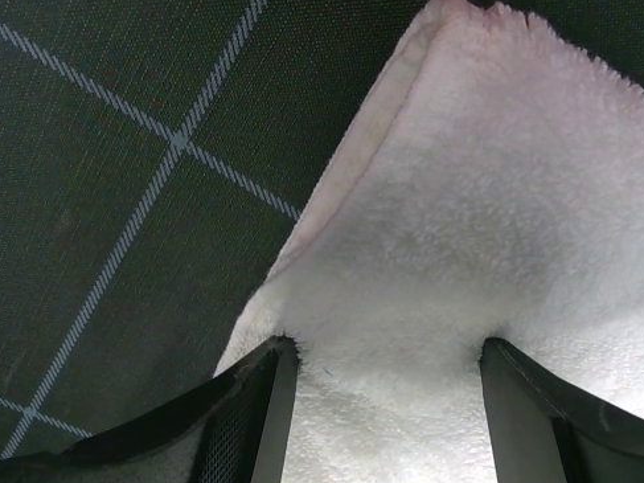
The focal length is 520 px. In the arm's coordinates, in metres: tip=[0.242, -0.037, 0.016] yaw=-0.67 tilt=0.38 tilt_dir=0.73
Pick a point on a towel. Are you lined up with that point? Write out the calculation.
Towel: pixel (508, 193)
Spot straight below the gripper: (387, 349)
Gap right in the picture ≈ 0.030 m
Gap up in the picture ≈ 0.046 m
Picture right, in the arm's axes = (cos(yaw), sin(yaw)) = (cos(-0.67), sin(-0.67)) = (0.784, -0.621)
Picture up, in the arm's axes = (-sin(yaw), cos(yaw)) = (0.621, 0.784)
Move = gap right × picture right + gap up × picture up = 0.030 × (0.784, -0.621) + 0.046 × (0.621, 0.784) = (0.052, 0.017) m
Target = tip + move = (0.242, -0.037) + (0.052, 0.017) = (0.294, -0.020) m
Distance to move = √(0.052² + 0.017²) = 0.055 m
Lined up (within 0.02 m)? 0.055 ≥ 0.02, so no
